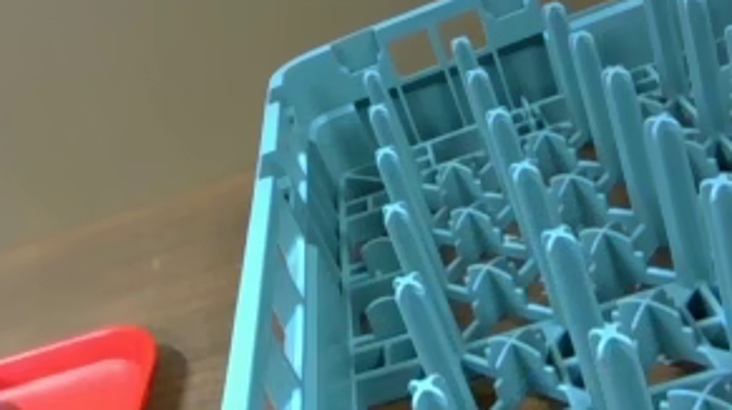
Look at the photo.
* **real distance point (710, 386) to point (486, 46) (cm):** 26.9
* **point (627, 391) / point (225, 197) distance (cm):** 43.6
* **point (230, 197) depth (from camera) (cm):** 62.3
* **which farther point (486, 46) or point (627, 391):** point (486, 46)
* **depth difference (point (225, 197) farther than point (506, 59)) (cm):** 11.1
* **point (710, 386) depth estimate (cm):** 30.3
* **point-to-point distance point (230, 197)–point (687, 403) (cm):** 40.5
